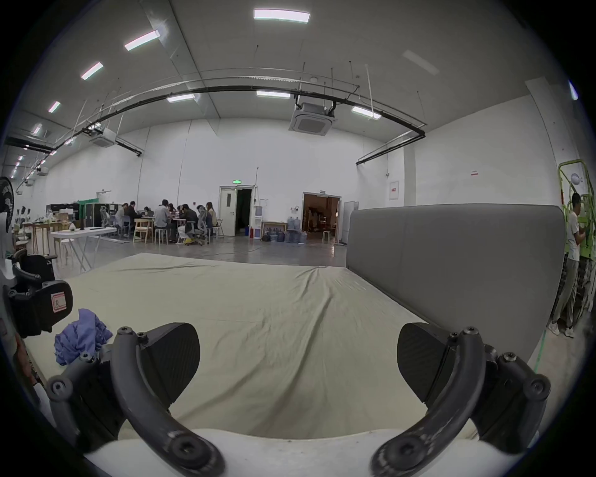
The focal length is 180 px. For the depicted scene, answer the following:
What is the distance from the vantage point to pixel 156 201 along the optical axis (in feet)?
20.008

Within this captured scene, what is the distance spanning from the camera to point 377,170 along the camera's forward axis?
7.583m

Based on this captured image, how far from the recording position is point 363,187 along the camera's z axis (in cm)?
757.6

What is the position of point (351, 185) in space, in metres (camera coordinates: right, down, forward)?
(2.393, -2.397, 7.471)

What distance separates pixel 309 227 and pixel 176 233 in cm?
573.4

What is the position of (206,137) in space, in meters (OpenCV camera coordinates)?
(-3.950, -4.401, 6.179)

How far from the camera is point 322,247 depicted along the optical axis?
627.2 centimetres

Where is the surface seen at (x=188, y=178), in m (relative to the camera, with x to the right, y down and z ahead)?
(-4.643, -2.555, 6.291)

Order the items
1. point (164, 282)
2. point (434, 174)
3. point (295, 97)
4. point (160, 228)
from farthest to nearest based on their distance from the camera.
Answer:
point (434, 174) > point (160, 228) > point (295, 97) > point (164, 282)

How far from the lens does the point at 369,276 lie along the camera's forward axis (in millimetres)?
1090

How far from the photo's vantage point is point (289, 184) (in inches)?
277.65

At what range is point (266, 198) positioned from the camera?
6.972 metres

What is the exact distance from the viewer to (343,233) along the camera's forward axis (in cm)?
726.8

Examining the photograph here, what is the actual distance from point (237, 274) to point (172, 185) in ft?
24.854

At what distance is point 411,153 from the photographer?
634.7cm

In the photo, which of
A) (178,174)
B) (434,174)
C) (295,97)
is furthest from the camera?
(178,174)

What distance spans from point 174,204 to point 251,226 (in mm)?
3645

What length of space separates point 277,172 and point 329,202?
2.712 m

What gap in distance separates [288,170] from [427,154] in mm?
5982

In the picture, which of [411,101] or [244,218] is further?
[244,218]

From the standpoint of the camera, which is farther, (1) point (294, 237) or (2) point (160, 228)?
(1) point (294, 237)

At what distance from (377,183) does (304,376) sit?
876.1cm
